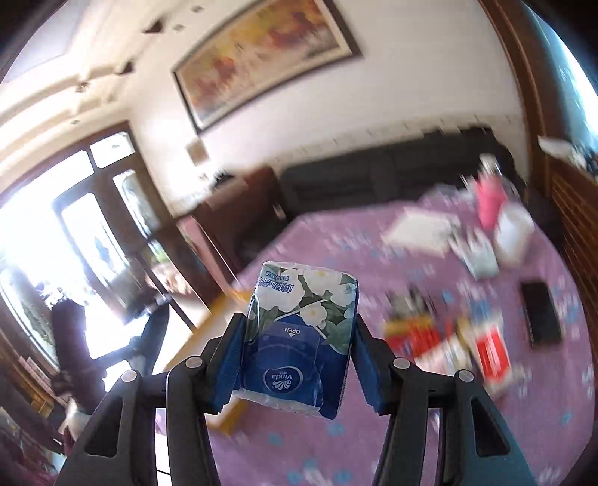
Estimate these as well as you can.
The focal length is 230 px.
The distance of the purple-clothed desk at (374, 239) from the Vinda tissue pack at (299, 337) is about 589 millimetres.
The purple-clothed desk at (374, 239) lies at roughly 635 millimetres from the camera.
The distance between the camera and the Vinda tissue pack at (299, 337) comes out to 98 millimetres.
